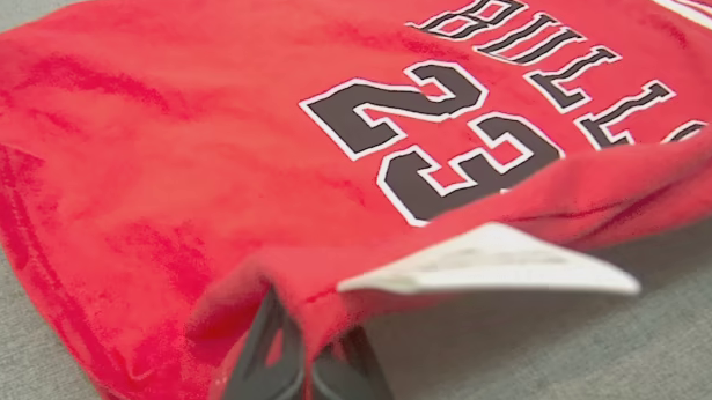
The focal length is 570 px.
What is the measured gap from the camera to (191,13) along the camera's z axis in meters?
0.281

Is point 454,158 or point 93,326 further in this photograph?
point 454,158

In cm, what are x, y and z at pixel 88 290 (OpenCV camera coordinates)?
(-9.0, 3.0, 18.0)

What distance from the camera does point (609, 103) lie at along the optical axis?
0.909 ft

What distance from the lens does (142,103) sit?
0.240 metres

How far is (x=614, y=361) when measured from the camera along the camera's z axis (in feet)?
0.648

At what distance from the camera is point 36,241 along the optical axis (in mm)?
190

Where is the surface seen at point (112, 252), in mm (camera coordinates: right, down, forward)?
(-87, 19, 193)

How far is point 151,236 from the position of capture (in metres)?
0.198

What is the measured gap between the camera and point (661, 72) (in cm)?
29.8

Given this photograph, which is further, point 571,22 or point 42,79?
point 571,22

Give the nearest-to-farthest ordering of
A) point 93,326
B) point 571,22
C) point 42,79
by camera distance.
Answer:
point 93,326
point 42,79
point 571,22

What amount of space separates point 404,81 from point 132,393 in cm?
18.5

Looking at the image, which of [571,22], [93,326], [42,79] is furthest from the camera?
[571,22]

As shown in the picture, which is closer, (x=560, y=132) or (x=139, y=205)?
(x=139, y=205)

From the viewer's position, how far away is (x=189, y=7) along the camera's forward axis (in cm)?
28.3

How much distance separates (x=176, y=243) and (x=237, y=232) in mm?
22

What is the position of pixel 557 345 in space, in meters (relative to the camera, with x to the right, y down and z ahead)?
(0.069, 0.050, 0.198)

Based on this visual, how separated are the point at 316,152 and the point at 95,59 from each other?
0.344ft

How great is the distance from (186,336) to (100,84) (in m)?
0.128

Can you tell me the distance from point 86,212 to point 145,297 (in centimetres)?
4.6

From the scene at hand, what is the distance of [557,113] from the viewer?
26.8 centimetres

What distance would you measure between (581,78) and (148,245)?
0.216m
